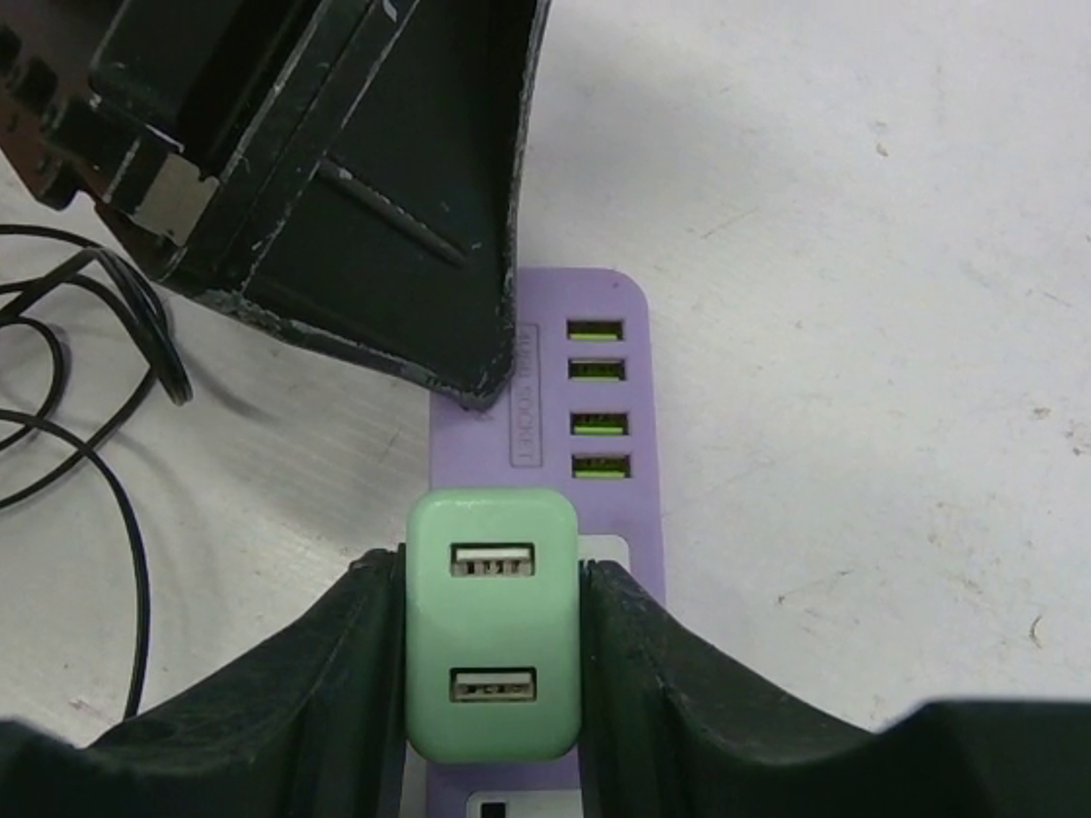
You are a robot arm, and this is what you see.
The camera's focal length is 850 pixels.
The distance of the plug at (492, 594) from the purple power strip at (510, 444) is about 61 mm.
In the real world, the longest dimension of the plug at (492, 594) is about 39 mm.
The plug at (492, 594) measures 25 mm across.
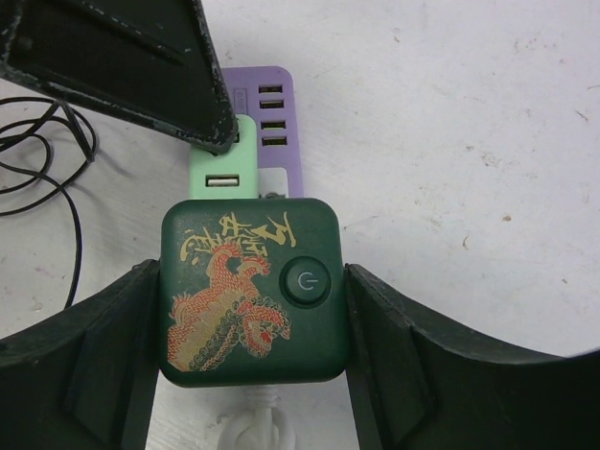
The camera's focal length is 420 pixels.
The distance of the dark green cube adapter at (253, 318) from the purple socket strip at (259, 84) is about 142 mm.
The dark green cube adapter at (253, 318) measures 54 mm across.
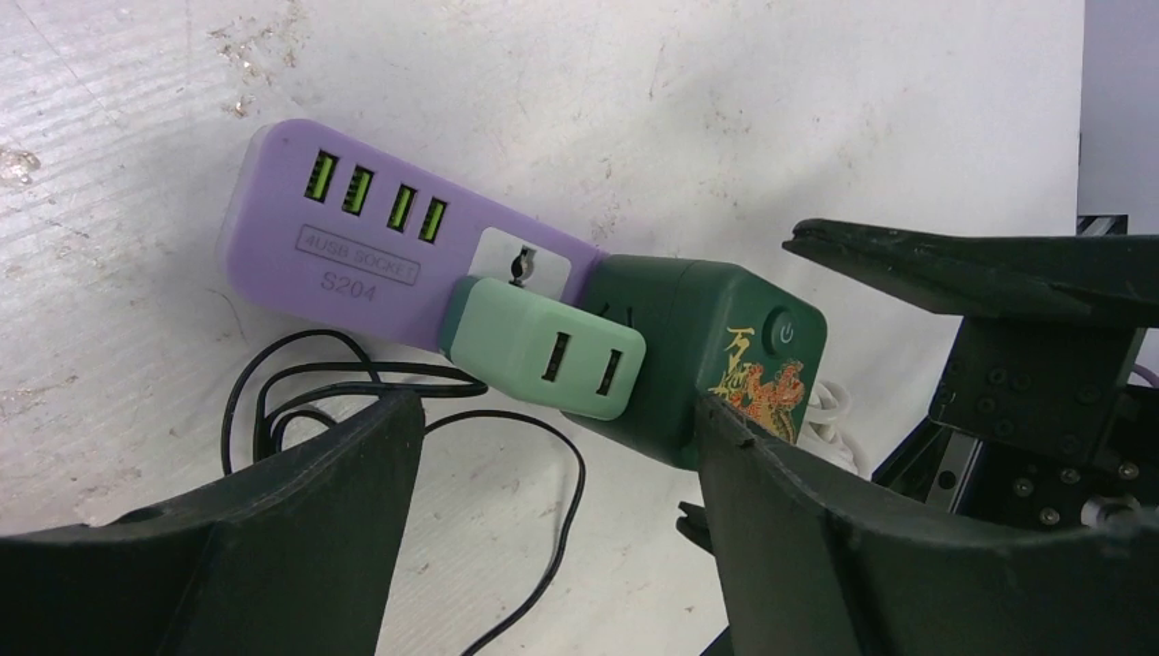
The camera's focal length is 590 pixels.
The distance of the mint-green block plug at (541, 349) from the purple USB block at (356, 269) is about 57 mm.
The mint-green block plug at (541, 349) measures 25 mm across.
